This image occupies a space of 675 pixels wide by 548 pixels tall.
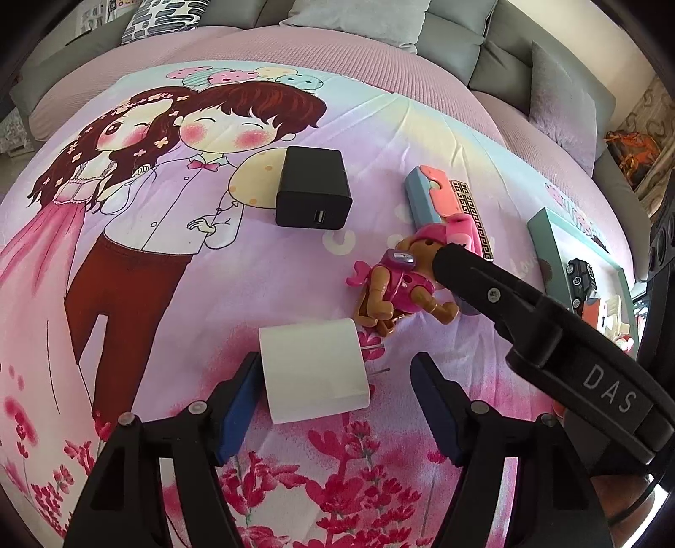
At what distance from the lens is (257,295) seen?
13.1cm

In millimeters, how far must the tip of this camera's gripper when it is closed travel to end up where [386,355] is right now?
28

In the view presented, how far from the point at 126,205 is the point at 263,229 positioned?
0.108 metres

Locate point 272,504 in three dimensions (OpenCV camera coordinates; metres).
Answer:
(-0.030, 0.101, 0.088)

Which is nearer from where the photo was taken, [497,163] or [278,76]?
[278,76]

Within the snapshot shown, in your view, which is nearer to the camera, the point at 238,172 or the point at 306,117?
the point at 238,172

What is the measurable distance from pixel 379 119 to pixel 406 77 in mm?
264

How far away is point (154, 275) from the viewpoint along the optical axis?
120 mm

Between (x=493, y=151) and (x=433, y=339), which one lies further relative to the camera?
(x=493, y=151)

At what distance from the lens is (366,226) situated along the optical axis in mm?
167

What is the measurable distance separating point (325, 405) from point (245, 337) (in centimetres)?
5.1

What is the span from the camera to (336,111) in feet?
0.708

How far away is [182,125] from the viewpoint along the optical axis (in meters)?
0.166

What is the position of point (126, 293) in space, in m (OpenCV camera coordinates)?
(-0.118, 0.001, 0.111)

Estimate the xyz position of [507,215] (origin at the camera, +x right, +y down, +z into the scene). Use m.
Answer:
(0.178, -0.078, 0.219)

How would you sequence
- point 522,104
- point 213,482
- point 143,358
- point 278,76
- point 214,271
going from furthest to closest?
point 522,104, point 278,76, point 214,271, point 143,358, point 213,482

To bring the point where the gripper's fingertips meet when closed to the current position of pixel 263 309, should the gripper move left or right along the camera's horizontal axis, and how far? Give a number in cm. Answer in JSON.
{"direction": "left", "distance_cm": 3.7}

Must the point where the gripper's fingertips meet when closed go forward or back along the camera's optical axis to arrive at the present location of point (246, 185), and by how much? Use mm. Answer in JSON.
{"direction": "forward", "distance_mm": 30}

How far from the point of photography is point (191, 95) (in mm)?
184

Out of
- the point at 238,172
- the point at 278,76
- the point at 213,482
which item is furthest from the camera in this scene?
the point at 278,76

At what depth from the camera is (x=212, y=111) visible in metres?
0.178

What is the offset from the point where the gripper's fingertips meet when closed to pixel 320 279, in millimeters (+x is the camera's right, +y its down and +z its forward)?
(-9, -41, 13)

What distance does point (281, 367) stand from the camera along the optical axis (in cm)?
10.2

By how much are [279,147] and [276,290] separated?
0.123m

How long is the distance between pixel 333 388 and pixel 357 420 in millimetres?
31

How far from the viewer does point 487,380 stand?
0.463 ft

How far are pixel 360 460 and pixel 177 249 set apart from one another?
151 millimetres
